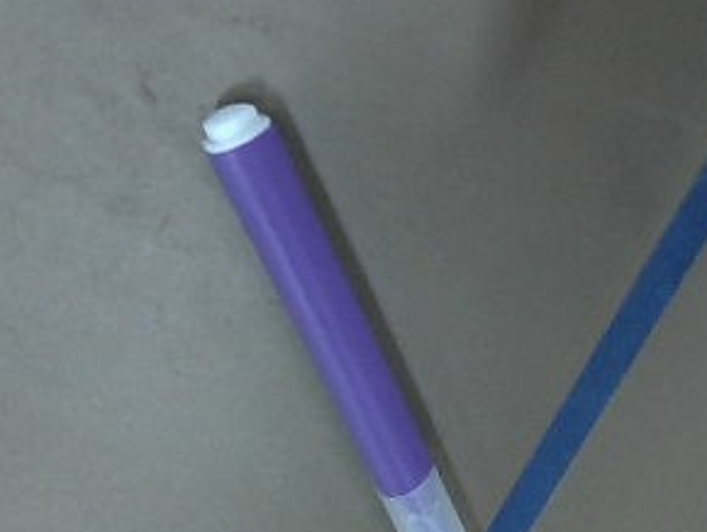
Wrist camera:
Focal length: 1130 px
Under 400mm from the camera, the spot at <318, 252>? Yes or no? yes
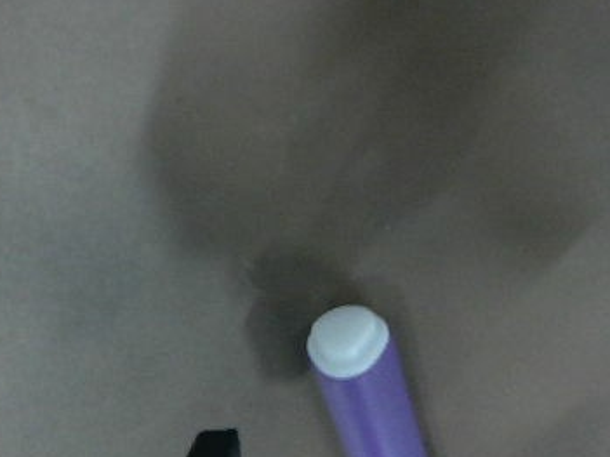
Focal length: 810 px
Under 91mm from the camera, the spot at <334, 79>? Yes or no? no
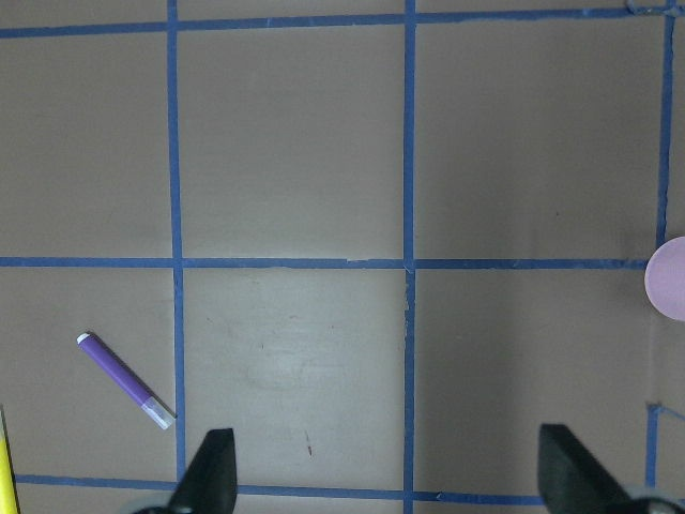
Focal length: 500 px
Under 200mm from the camera, the spot at <440, 93>? Yes or no? no
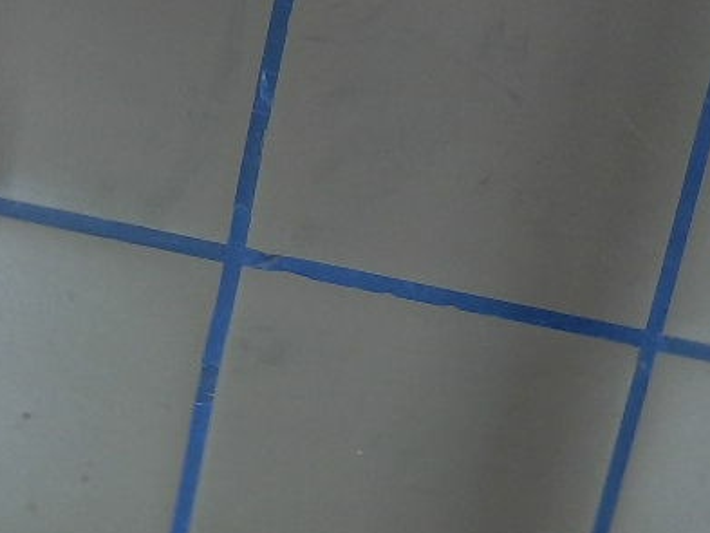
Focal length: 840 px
Under 220mm from the camera, the spot at <398, 233>? Yes or no? no
